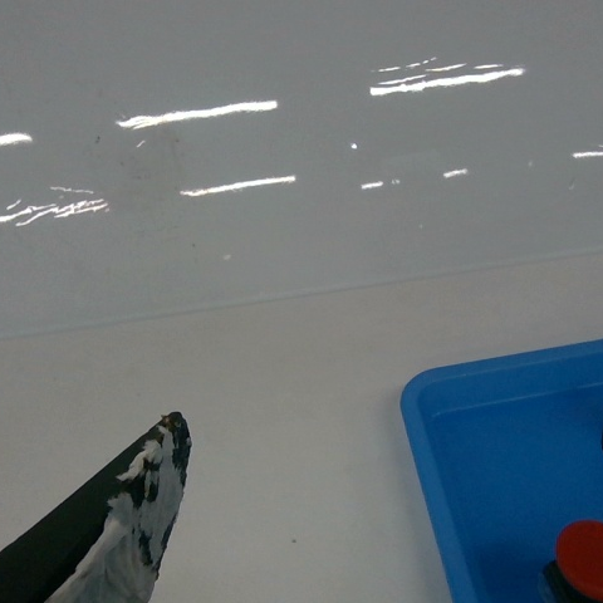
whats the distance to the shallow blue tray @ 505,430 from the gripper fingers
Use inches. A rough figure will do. approximately 12 in
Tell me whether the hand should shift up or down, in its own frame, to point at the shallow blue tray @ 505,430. down
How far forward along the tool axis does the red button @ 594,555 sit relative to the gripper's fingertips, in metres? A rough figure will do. approximately 0.07 m
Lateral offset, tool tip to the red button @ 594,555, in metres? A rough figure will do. right: 0.10 m
